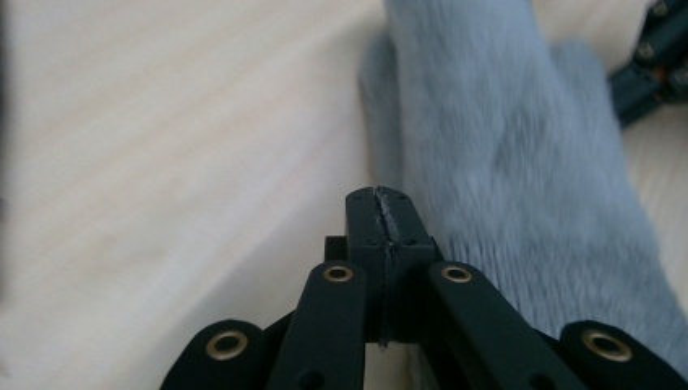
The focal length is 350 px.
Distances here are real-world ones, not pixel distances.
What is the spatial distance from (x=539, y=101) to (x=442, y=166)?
5.8 centimetres

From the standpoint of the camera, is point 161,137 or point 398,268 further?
point 161,137

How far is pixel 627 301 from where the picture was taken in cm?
12.8

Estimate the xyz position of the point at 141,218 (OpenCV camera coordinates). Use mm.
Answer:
(-91, 10, 157)

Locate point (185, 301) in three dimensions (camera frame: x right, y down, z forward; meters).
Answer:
(-0.065, 0.044, 0.145)

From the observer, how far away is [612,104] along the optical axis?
177mm

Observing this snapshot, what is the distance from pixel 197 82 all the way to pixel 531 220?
18.1 centimetres

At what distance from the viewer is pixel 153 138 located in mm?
175

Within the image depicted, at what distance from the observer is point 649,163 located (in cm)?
21.7

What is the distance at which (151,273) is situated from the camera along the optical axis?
148 millimetres

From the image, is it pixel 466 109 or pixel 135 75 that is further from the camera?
pixel 135 75

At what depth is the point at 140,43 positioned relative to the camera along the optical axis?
0.20 meters

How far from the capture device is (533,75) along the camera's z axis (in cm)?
16.3

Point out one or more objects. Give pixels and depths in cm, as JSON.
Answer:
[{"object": "mitten", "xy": [520, 163], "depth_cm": 15.3}]

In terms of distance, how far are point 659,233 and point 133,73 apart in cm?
30.3

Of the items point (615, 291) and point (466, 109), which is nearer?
point (615, 291)

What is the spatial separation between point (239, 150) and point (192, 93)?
45 mm

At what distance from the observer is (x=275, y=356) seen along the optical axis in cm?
6.1
